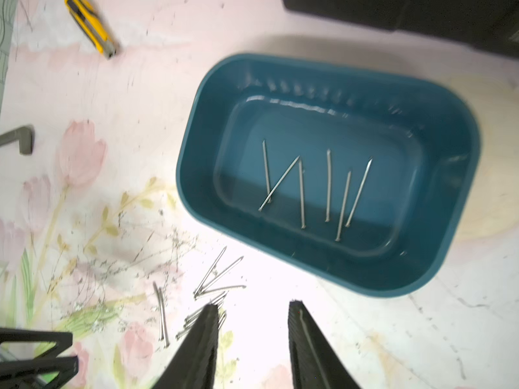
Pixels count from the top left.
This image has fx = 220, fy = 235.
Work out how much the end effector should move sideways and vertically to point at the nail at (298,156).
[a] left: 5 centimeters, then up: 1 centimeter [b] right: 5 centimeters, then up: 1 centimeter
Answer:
b
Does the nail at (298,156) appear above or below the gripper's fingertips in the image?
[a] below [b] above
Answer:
b
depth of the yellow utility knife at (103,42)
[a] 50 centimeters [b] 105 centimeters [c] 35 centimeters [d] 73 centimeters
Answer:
c
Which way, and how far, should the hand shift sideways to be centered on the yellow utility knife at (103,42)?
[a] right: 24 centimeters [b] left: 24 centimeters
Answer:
b
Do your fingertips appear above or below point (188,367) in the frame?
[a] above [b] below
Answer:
a
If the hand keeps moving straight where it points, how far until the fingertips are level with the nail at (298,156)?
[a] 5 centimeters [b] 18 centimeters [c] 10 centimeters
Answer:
b
